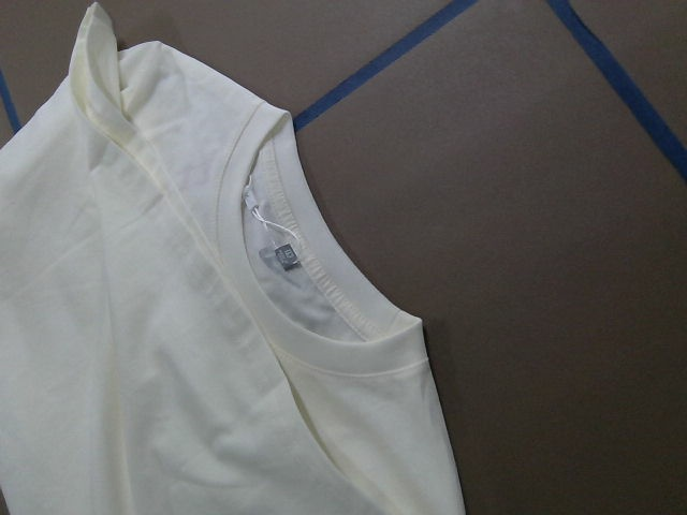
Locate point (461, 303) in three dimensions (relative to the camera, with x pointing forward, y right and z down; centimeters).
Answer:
(28.8, 6.7, 2.7)

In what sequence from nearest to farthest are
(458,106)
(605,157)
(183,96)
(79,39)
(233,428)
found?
(605,157) → (458,106) → (233,428) → (183,96) → (79,39)

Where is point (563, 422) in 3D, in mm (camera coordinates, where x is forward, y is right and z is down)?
(263, 116, 88)

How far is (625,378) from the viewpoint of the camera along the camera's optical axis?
25.5 cm

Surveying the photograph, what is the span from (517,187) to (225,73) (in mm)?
223

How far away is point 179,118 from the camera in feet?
1.21

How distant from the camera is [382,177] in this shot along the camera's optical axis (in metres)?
0.31

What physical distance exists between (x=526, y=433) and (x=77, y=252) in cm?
34.7

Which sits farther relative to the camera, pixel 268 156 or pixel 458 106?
pixel 268 156

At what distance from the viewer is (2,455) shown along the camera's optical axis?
0.40 meters

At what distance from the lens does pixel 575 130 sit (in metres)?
0.28

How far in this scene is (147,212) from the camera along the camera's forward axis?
37.0 centimetres

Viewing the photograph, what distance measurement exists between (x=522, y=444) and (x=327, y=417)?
11.3cm

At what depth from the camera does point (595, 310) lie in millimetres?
263

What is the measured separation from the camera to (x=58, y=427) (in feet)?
1.25

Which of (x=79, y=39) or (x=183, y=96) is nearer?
(x=183, y=96)

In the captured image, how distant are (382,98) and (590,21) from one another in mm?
125

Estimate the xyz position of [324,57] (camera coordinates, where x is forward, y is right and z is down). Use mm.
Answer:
(336, -14, -134)

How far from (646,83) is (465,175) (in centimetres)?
10.5

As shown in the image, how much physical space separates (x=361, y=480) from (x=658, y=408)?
0.541ft

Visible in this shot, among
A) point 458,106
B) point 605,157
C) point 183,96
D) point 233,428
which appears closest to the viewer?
point 605,157

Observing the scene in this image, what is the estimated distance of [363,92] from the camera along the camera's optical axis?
323 mm
